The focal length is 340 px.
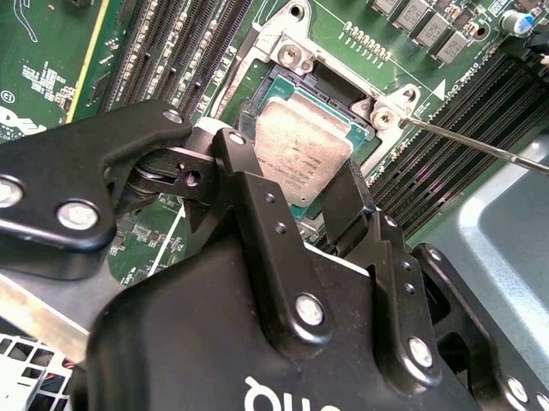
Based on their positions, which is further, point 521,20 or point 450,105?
point 450,105

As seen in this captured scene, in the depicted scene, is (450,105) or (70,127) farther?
(450,105)

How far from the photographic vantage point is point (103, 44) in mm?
124

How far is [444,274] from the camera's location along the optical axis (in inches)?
4.50

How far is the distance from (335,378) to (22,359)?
240 millimetres

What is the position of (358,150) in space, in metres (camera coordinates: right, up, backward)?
(0.039, 0.024, -0.152)

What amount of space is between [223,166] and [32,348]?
215 mm

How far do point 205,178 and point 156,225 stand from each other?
0.08 metres

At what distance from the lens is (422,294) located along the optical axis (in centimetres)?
9.3

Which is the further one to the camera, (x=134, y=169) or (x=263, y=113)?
(x=263, y=113)

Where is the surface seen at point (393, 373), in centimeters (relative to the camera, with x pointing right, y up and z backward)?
(2.5, -3.5, -6.9)

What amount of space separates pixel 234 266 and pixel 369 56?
0.10 metres

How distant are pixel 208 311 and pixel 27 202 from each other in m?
0.04

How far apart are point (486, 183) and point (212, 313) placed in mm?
159

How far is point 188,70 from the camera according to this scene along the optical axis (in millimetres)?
131

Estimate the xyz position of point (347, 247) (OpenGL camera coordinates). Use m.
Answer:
(0.028, -0.016, -0.128)

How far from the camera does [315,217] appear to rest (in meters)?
0.17

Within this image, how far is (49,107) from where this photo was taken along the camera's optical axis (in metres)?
0.14

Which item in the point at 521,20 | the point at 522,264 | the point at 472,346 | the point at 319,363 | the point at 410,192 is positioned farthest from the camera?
the point at 410,192

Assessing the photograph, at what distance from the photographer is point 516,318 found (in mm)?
129

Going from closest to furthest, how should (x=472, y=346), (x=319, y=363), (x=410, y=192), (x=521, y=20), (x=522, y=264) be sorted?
1. (x=319, y=363)
2. (x=472, y=346)
3. (x=521, y=20)
4. (x=522, y=264)
5. (x=410, y=192)

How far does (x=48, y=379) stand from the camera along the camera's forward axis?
21.5cm

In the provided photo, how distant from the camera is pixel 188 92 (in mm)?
136
